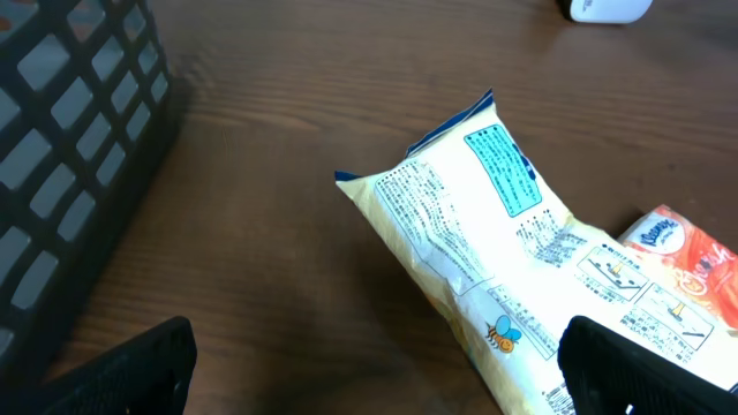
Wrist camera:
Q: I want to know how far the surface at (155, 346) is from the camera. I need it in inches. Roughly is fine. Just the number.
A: 3
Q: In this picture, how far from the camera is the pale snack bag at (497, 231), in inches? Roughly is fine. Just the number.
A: 8
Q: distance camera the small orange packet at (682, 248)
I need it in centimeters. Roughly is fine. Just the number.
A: 22
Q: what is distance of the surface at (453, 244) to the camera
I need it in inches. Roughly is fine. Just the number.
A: 8
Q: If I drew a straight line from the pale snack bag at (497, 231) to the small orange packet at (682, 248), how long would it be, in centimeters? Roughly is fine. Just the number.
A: 12
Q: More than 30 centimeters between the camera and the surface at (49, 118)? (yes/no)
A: No.
